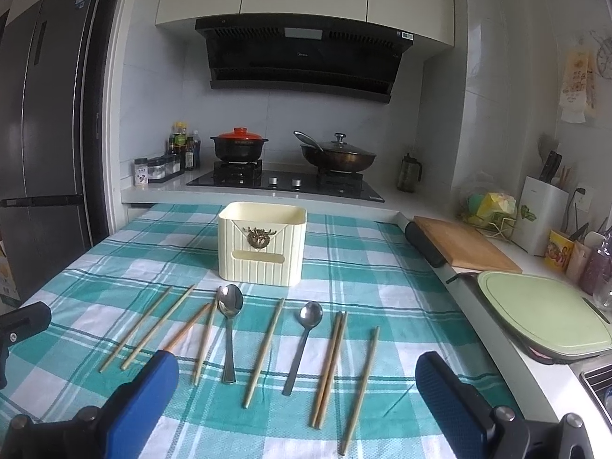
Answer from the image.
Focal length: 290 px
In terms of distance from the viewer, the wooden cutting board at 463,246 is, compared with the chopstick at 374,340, farther.
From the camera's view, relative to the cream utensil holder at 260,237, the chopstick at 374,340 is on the right.
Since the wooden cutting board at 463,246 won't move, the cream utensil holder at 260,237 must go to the right in the image to meet it.
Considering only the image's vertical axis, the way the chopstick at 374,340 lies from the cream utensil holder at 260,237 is down.
